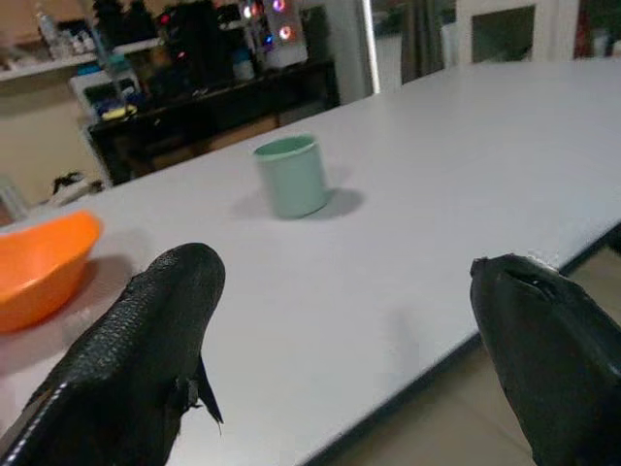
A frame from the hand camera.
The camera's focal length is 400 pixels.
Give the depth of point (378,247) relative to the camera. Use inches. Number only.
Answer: 15
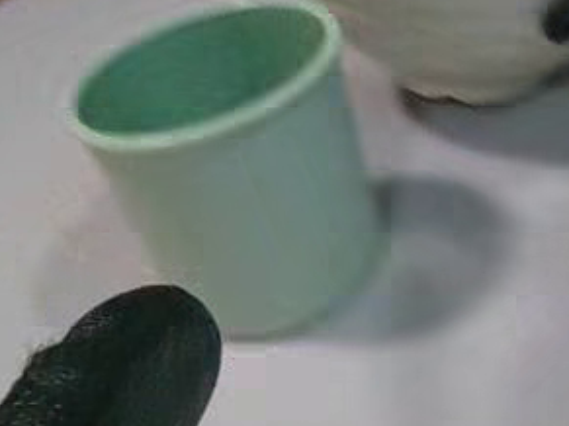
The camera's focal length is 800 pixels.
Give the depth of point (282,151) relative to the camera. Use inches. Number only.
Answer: 9
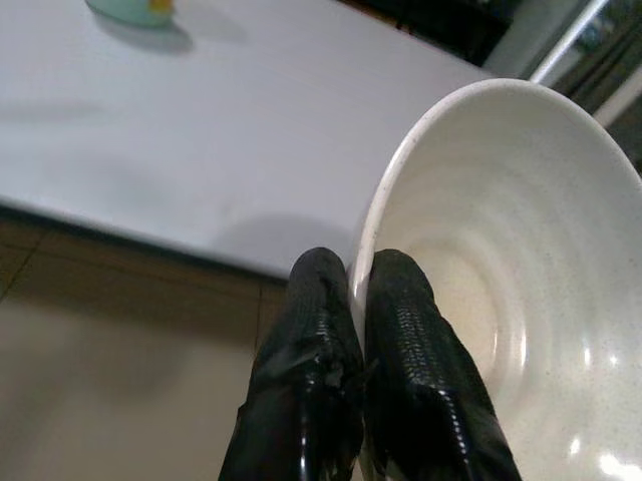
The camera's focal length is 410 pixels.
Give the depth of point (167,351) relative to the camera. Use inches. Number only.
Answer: 34
